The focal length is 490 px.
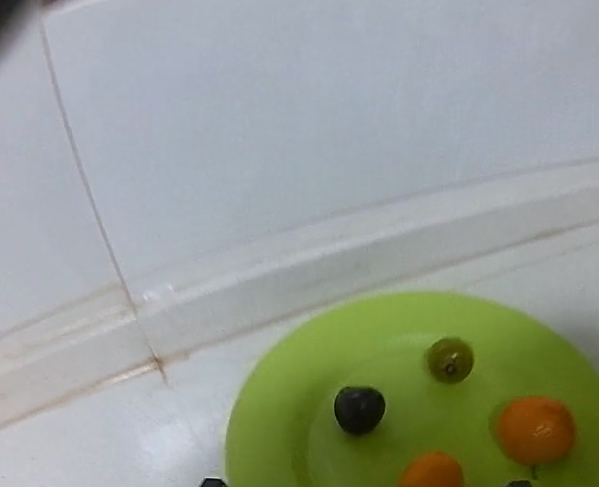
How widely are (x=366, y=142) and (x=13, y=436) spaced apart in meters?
0.33

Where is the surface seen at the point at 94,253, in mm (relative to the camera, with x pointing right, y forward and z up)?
(-132, 300, -1)

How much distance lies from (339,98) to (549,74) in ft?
0.59

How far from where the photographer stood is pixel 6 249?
0.902 ft

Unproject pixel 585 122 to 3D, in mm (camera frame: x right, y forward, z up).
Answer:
(247, 382, 123)

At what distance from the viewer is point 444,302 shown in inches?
12.53

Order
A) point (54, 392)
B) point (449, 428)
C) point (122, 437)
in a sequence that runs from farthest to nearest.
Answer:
point (54, 392), point (122, 437), point (449, 428)

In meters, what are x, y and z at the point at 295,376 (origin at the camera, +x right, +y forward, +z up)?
(-0.003, 0.285, -0.079)

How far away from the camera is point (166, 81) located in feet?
0.88

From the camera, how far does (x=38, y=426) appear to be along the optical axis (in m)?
0.30

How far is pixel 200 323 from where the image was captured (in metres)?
0.34

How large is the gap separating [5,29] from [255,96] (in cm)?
15.6

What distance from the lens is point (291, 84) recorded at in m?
0.29

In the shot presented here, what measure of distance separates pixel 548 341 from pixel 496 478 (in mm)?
101

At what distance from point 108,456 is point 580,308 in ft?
1.14

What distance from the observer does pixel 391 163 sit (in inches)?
13.56

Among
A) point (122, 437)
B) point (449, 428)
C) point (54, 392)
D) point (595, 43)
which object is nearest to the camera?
point (449, 428)

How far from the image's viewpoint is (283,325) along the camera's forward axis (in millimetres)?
351

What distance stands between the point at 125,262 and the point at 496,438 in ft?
0.83

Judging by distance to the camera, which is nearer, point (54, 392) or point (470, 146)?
point (54, 392)

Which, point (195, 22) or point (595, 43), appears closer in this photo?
point (195, 22)

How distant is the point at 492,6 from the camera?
0.995 ft
